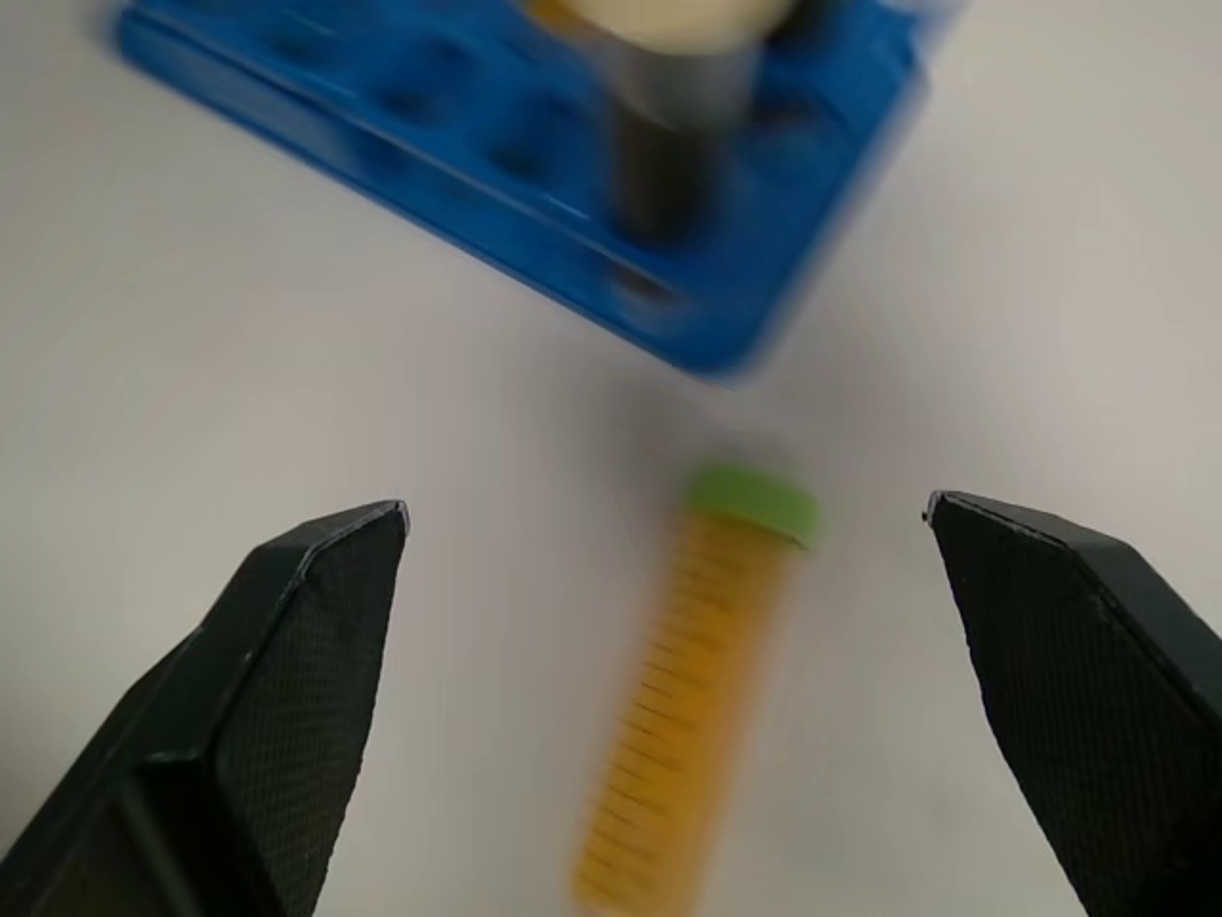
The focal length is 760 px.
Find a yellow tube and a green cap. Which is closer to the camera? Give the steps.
Yellow tube: pixel (646, 849), depth ≈ 17.2 cm
Green cap: pixel (736, 491), depth ≈ 19.3 cm
Compare the depths: 17.2 < 19.3
Answer: yellow tube
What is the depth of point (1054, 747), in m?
0.074
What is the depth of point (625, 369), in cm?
21.6
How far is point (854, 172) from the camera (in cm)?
18.6
